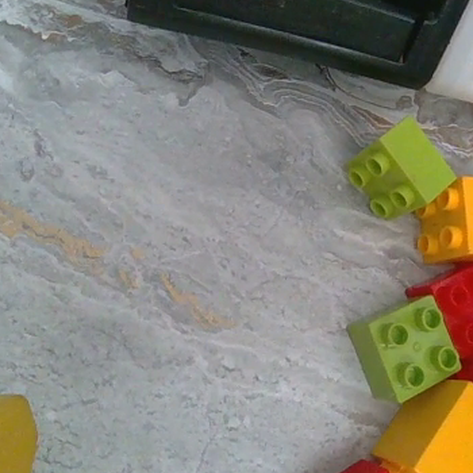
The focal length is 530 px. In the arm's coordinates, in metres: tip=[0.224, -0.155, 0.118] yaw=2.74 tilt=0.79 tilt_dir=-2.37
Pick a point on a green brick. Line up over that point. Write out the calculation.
Green brick: at (406, 350)
Spot straight below the gripper: (190, 398)
Error right in the picture ≈ 0.077 m
Error up in the picture ≈ 0.016 m
Picture right, in the arm's axes = (cos(yaw), sin(yaw)) = (cos(2.74), sin(2.74)) = (-0.920, 0.391)
Picture up, in the arm's axes = (-sin(yaw), cos(yaw)) = (-0.391, -0.920)
Move = error right * picture right + error up * picture up = 0.077 * (-0.920, 0.391) + 0.016 * (-0.391, -0.920) = (-0.077, 0.015) m
Goal = tip + move = (0.224, -0.155) + (-0.077, 0.015) = (0.147, -0.140) m
Distance to move = sqrt((-0.077)^2 + 0.015^2) = 0.078 m
Already lined up (within 0.02 m)? 0.078 >= 0.02, so no
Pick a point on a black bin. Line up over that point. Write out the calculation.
Black bin: at (384, 29)
Spot straight below the gripper: (190, 398)
Error right in the picture ≈ 0.059 m
Error up in the picture ≈ 0.135 m
Picture right, in the arm's axes = (cos(yaw), sin(yaw)) = (cos(2.74), sin(2.74)) = (-0.920, 0.391)
Picture up, in the arm's axes = (-sin(yaw), cos(yaw)) = (-0.391, -0.920)
Move = error right * picture right + error up * picture up = 0.059 * (-0.920, 0.391) + 0.135 * (-0.391, -0.920) = (-0.107, -0.101) m
Goal = tip + move = (0.224, -0.155) + (-0.107, -0.101) = (0.117, -0.256) m
Distance to move = sqrt((-0.107)^2 + (-0.101)^2) = 0.147 m
Already lined up (within 0.02 m)? 0.147 >= 0.02, so no
